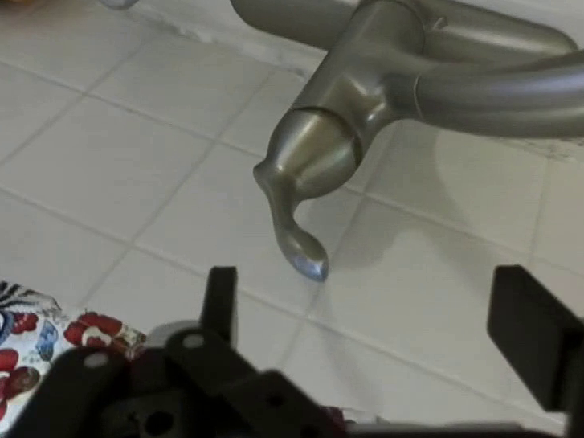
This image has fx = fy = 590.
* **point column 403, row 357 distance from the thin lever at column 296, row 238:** 8.9 centimeters.
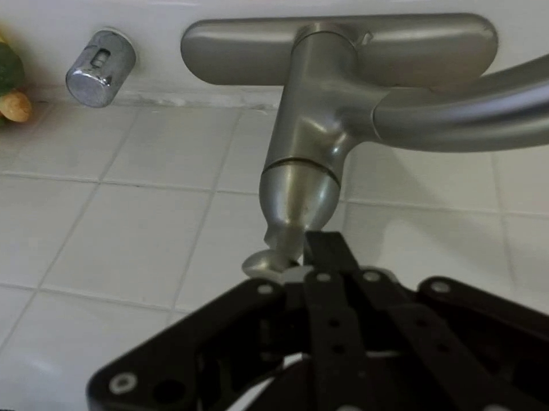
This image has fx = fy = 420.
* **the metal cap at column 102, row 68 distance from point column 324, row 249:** 29.4 centimeters.
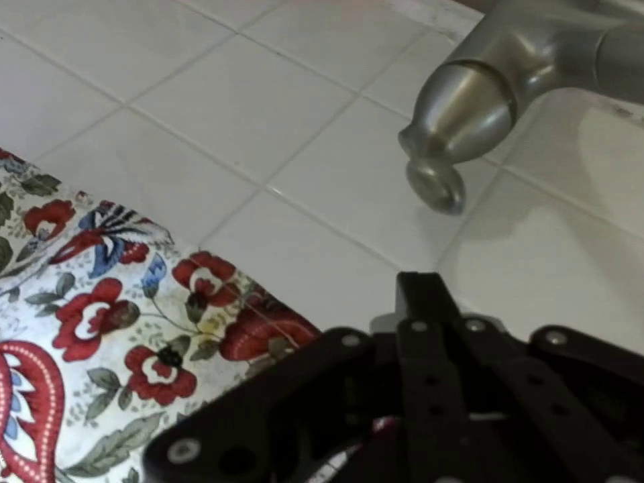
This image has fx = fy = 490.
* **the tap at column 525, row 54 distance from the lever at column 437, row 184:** 7.9 centimeters.
